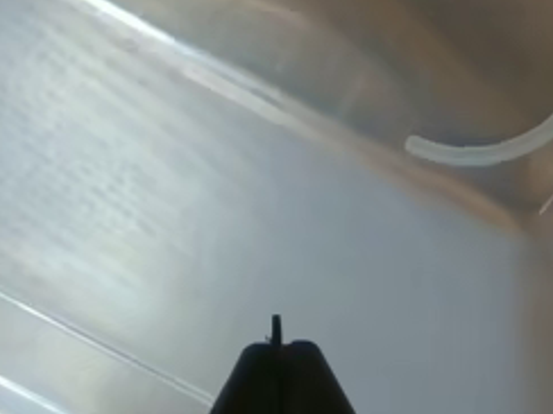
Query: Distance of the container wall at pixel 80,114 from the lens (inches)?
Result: 7.4 inches.
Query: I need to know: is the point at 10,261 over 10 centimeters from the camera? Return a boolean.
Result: True
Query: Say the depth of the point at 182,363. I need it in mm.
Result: 222 millimeters.
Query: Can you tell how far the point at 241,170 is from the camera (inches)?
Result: 7.4 inches.
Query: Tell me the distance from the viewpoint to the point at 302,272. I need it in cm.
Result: 19.8 centimeters.
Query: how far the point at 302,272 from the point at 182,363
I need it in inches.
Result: 2.0 inches.
